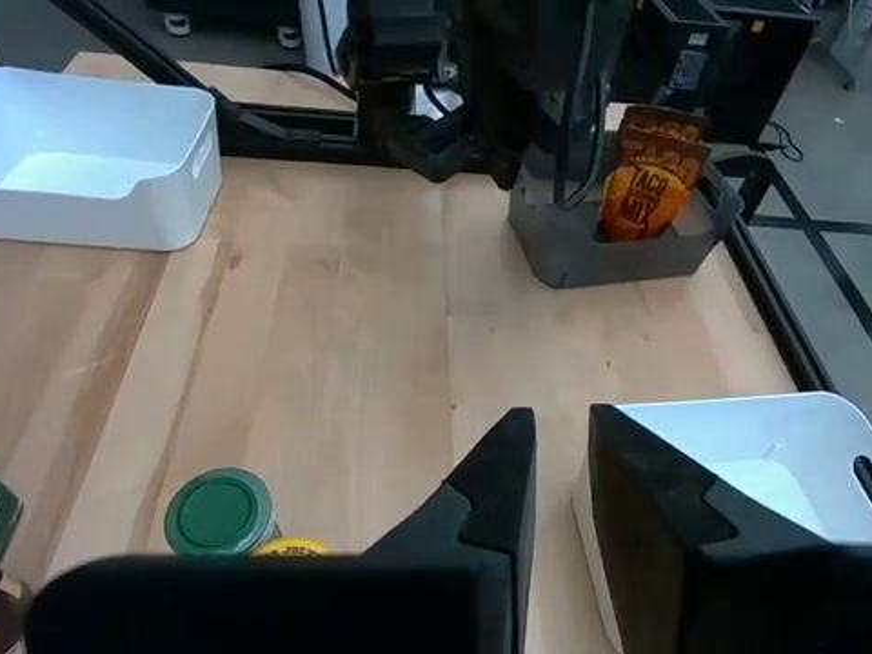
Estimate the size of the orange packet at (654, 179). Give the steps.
True span: about 9.5 cm
Edge pixels: (639, 238), (665, 138)
Span in pixels = sqrt((665 - 639)^2 + (238 - 138)^2) = 103 px
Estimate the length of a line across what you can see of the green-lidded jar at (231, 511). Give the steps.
True span: about 4.4 cm
Edge pixels: (168, 511), (271, 511)
Span in pixels = 271 - 168 = 103 px
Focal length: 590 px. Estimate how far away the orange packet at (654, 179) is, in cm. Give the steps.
Distance = focal length * true span / span in pixels = 590 * 9.5 / 103 = 54.4 cm
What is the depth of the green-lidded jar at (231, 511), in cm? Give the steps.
Distance = focal length * true span / span in pixels = 590 * 4.4 / 103 = 25.2 cm
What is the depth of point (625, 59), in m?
2.187
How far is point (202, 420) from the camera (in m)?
0.406
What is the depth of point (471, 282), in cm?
53.3
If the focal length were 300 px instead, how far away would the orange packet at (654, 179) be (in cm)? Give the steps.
Distance = focal length * true span / span in pixels = 300 * 9.5 / 103 = 27.7 cm
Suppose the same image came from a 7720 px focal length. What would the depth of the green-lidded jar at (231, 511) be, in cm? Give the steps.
Distance = focal length * true span / span in pixels = 7720 * 4.4 / 103 = 329.8 cm
